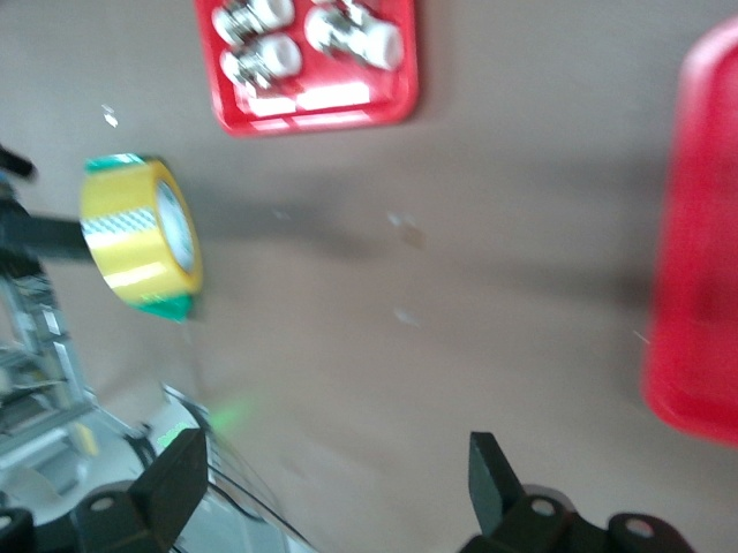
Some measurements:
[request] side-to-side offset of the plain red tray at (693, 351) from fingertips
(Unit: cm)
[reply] Right 30.1 centimeters
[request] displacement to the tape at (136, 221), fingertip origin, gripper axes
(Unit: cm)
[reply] Left 19.4 centimeters, up 8.3 centimeters, forward 23.9 centimeters
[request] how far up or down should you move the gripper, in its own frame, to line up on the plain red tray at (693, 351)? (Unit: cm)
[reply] Down 3.3 centimeters
